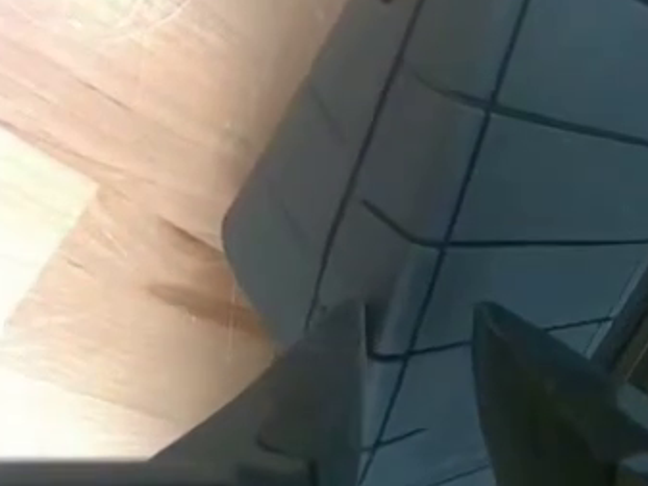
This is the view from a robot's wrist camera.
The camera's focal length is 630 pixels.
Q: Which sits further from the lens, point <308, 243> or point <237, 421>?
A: point <308, 243>
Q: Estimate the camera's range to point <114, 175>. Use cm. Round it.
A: roughly 15 cm
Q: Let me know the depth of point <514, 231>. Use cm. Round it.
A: roughly 12 cm
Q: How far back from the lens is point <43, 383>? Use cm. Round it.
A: roughly 16 cm
